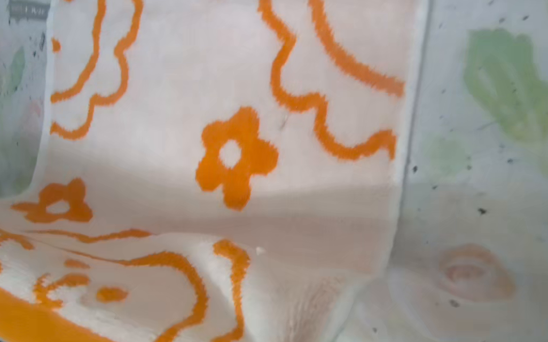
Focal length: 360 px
Q1. So how far away from us is the point at [469, 268] in this picture?
A1. Somewhere near 15.2 centimetres.

Q2. Which one is more in the foreground, the point at [25, 270] or the point at [381, 93]?
A2. That would be the point at [25, 270].

Q3. Please tell me the depth of the point at [83, 57] as seen from the camera.
A3. Depth: 26.0 centimetres.

Q4. The point at [524, 182] is how far from the camera?
A4. I'd estimate 14.8 centimetres.

Q5. Please tell me the depth of the point at [247, 223] as seen from the camera.
A5. Around 19.7 centimetres.

